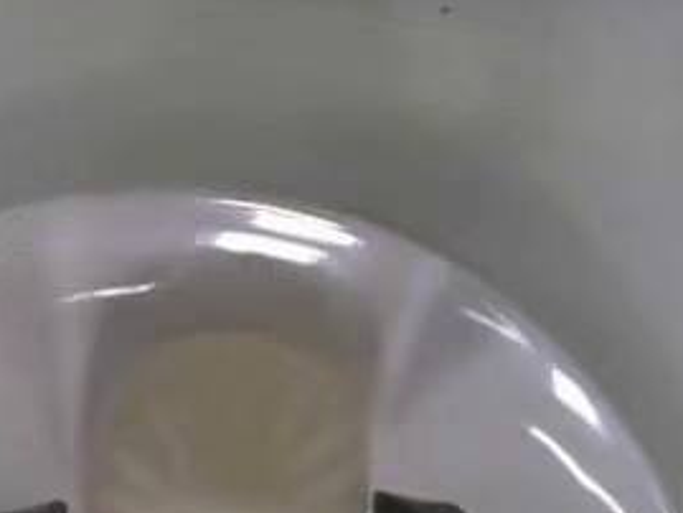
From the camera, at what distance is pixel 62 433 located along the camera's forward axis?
229 mm

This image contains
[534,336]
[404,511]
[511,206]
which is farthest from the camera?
[511,206]

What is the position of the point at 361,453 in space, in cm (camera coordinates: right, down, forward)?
(0.5, 5.3, 22.6)

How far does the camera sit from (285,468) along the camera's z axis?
0.695 feet

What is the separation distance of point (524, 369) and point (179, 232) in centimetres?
10.7

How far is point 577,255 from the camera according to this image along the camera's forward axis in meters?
0.283

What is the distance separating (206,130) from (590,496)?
15.7 centimetres

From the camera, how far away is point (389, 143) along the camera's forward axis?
273 millimetres

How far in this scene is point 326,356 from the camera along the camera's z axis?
0.792 feet

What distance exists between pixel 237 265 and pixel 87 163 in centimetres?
5.7

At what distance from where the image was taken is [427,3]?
0.928ft

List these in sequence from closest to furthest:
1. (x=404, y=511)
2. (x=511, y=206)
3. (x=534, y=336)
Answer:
(x=404, y=511)
(x=534, y=336)
(x=511, y=206)

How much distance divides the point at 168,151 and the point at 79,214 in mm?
43

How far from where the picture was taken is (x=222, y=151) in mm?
259

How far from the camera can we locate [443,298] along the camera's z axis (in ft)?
0.814

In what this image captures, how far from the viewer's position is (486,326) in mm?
250

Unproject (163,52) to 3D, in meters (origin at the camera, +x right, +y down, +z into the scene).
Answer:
(-0.055, -0.063, 0.259)

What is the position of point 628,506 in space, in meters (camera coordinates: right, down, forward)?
(0.082, 0.073, 0.253)

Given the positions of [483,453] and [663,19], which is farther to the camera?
[663,19]

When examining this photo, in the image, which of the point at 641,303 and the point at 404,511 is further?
the point at 641,303

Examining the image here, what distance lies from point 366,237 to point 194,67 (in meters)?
0.077

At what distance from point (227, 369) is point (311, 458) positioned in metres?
0.032

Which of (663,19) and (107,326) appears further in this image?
(663,19)
